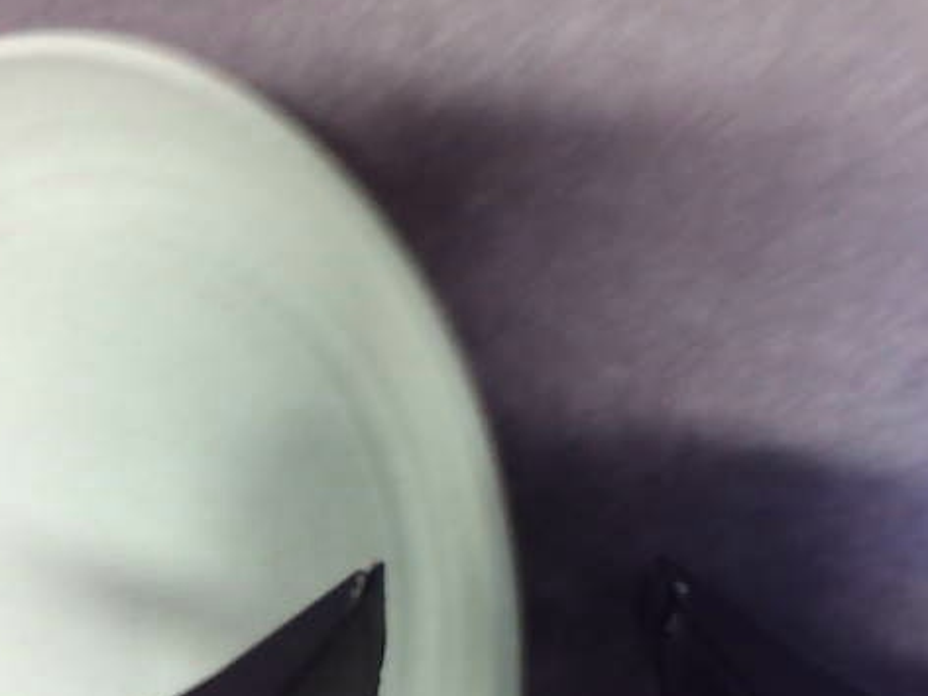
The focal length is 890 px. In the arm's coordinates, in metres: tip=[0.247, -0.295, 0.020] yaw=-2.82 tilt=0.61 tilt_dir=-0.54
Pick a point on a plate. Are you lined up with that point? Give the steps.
Plate: pixel (132, 392)
Going straight down, the gripper lands at: (540, 585)
Offset right in the picture ≈ -0.077 m
Offset up in the picture ≈ 0.034 m
Picture right, in the arm's axes = (cos(yaw), sin(yaw)) = (cos(-2.82), sin(-2.82)) = (-0.949, -0.316)
Picture up, in the arm's axes = (-sin(yaw), cos(yaw)) = (0.316, -0.949)
Move = offset right × picture right + offset up × picture up = -0.077 × (-0.949, -0.316) + 0.034 × (0.316, -0.949) = (0.084, -0.008) m
New position = tip + move = (0.247, -0.295) + (0.084, -0.008) = (0.331, -0.303) m
Length of the move = √(0.084² + (-0.008)²) = 0.084 m
Lined up (within 0.02 m)? 0.084 ≥ 0.02, so no
